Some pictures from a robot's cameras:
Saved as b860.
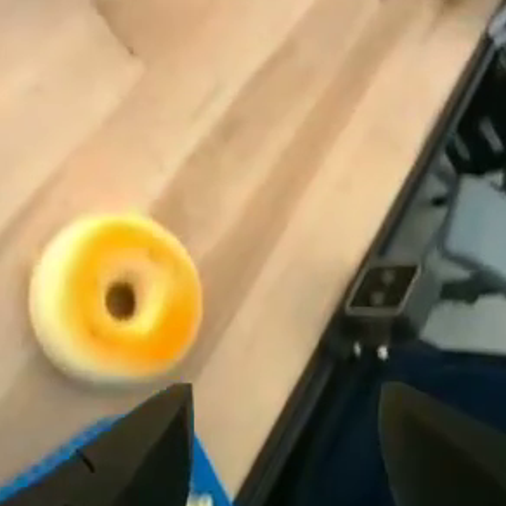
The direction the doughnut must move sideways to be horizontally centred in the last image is right.
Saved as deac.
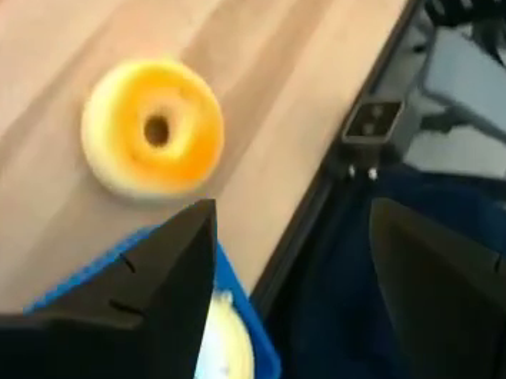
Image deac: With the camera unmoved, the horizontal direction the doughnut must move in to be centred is right.
